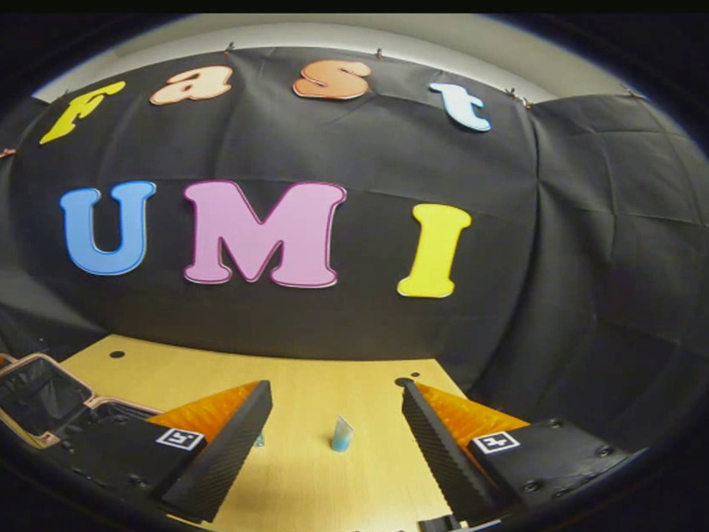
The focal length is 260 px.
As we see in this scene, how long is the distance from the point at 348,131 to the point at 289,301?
1.620 feet

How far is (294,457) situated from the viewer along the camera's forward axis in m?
0.34

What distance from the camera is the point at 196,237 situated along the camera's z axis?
532 mm

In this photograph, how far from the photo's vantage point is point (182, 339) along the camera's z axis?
60.9cm

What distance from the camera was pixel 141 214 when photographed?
1.561 ft

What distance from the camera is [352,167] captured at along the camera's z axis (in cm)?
55.7

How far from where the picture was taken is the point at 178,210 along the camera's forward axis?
50.6 centimetres

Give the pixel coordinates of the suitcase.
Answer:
(37,390)

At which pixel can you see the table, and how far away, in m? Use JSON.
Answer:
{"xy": [298, 484], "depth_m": 0.271}

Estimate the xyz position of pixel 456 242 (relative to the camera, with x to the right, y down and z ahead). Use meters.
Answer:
(0.272, -0.076, 0.652)

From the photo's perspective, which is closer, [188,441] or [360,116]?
[188,441]

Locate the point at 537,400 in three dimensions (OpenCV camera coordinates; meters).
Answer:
(0.658, 0.486, 0.584)

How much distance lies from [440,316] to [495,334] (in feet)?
0.90

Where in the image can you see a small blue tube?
(342, 433)

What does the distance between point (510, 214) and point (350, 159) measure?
49.4 cm

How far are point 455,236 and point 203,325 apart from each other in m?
0.73

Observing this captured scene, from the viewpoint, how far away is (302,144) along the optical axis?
1.713 ft

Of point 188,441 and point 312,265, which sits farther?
point 312,265

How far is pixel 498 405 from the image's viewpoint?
71.9cm

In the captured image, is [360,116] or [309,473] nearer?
[309,473]
